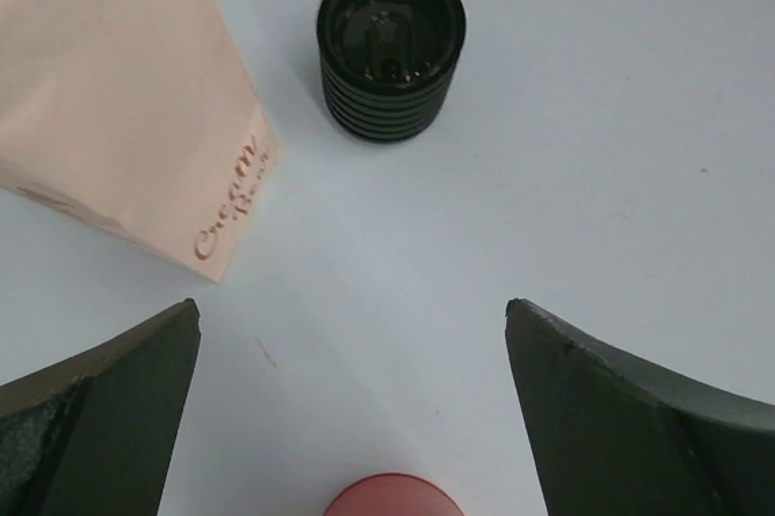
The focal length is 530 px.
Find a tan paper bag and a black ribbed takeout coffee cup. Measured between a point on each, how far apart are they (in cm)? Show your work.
Tan paper bag: pixel (84, 84), depth ≈ 18.3 cm
Black ribbed takeout coffee cup: pixel (392, 18), depth ≈ 33.0 cm
Gap across the image ≈ 14.7 cm
Depth gap = 33.0 - 18.3 = 14.7 cm
Distance = √(gap across the image² + depth gap²) = √(14.7² + 14.7²) = 20.8 cm
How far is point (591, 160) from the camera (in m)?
0.381
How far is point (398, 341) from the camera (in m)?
0.362
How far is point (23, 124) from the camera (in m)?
0.166
